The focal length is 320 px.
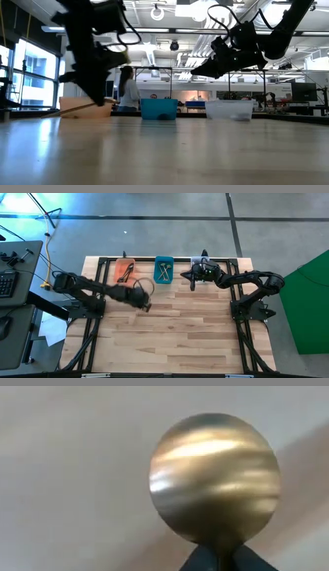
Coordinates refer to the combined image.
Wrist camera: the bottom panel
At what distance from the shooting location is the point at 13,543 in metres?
0.141

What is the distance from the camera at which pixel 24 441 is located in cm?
14.3

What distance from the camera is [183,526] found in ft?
0.320

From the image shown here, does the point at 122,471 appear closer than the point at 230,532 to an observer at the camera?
No

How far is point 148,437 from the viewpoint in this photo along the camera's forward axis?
0.485 feet

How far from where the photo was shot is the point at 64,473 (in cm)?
14.4

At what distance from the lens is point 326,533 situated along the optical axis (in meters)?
0.153

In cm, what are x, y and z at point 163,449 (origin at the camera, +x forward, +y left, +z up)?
(10.1, 0.0, 0.9)

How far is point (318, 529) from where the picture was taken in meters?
0.153

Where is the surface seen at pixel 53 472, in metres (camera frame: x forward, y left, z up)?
(0.144, 0.048, 0.002)

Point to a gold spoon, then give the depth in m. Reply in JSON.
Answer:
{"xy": [213, 484], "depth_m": 0.093}

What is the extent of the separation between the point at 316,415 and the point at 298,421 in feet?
0.034

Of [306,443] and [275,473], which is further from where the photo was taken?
[306,443]

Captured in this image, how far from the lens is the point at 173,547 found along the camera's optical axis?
5.79 inches

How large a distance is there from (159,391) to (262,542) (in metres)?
0.086

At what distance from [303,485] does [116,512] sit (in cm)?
9.2

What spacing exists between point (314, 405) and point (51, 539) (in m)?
0.139
